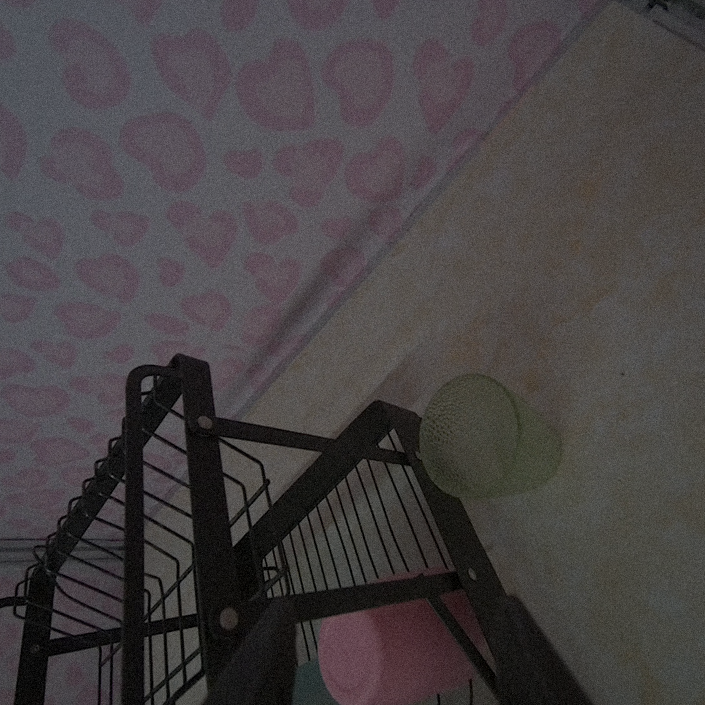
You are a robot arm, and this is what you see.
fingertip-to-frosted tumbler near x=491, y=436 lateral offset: 0.067 metres to the right
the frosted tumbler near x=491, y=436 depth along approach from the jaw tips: 0.166 metres
